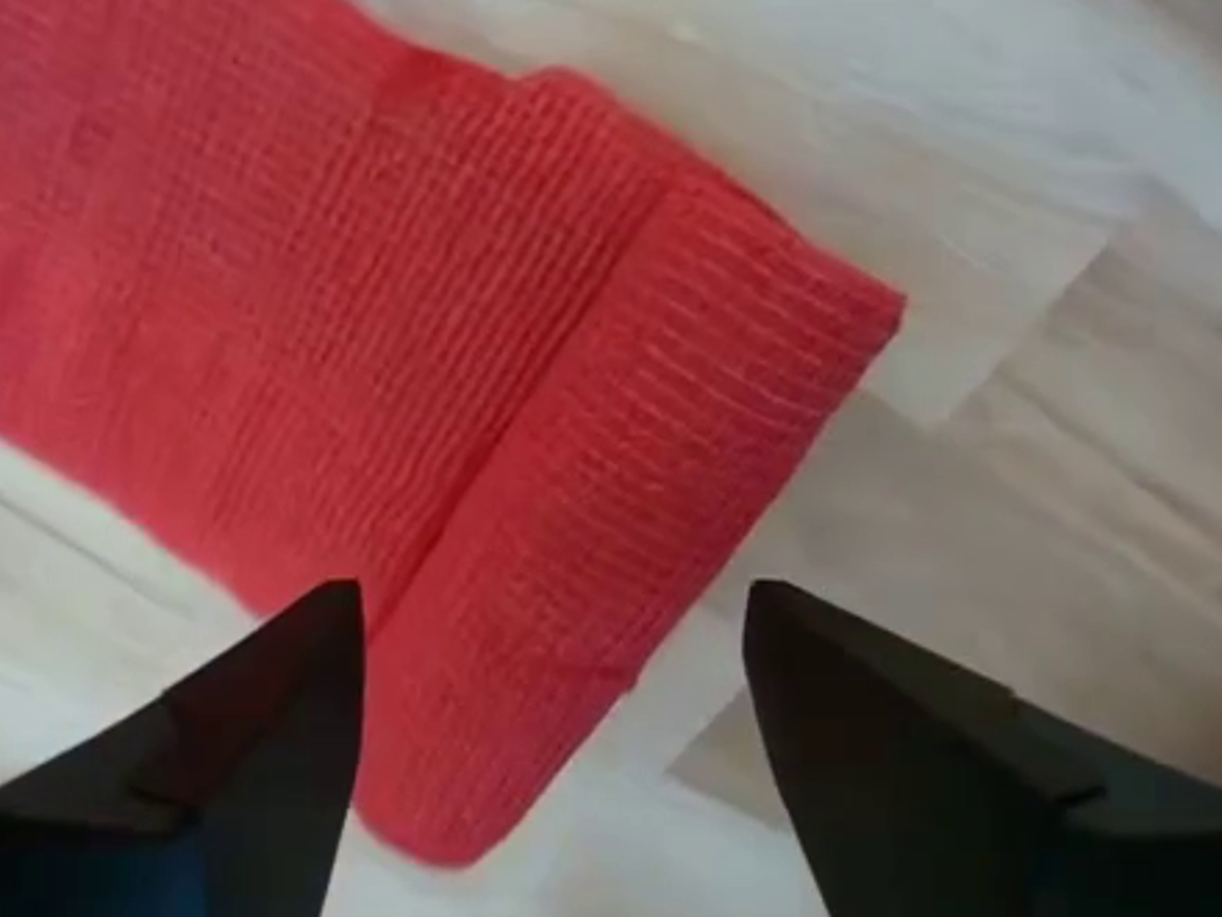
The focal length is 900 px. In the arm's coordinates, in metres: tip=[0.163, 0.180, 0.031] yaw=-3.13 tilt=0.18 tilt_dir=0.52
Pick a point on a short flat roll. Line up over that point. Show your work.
Short flat roll: at (629, 493)
Going straight down, the gripper lands at: (576, 572)
Gap right in the image ~ 0.006 m
Gap up in the image ~ 0.011 m
Image right, in the arm's axes = (cos(yaw), sin(yaw)) = (cos(-3.13), sin(-3.13)) = (-1.000, -0.012)
Image up, in the arm's axes = (-sin(yaw), cos(yaw)) = (0.012, -1.000)
Move = gap right * image right + gap up * image up = 0.006 * (-1.000, -0.012) + 0.011 * (0.012, -1.000) = (-0.006, -0.011) m
Target = tip + move = (0.163, 0.180) + (-0.006, -0.011) = (0.157, 0.169) m
Length of the move = sqrt((-0.006)**2 + (-0.011)**2) = 0.013 m
Lined up before the move (within 0.02 m)? 0.013 < 0.02, so yes
